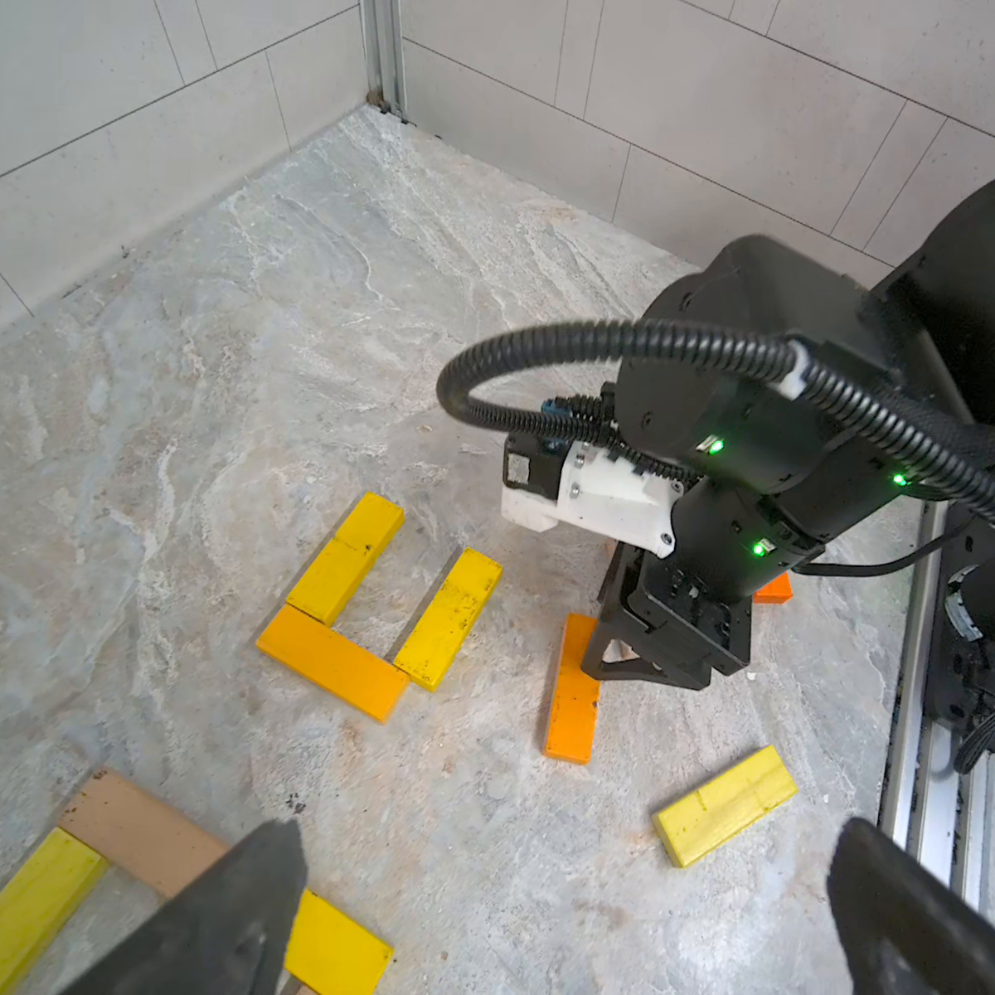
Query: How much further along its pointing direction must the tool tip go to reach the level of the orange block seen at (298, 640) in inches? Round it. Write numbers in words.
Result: eight inches
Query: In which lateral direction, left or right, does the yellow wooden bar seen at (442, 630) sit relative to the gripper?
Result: left
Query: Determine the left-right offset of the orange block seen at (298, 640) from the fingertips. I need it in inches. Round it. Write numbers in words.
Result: left six inches
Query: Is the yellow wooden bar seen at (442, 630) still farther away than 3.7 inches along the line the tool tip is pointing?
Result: yes
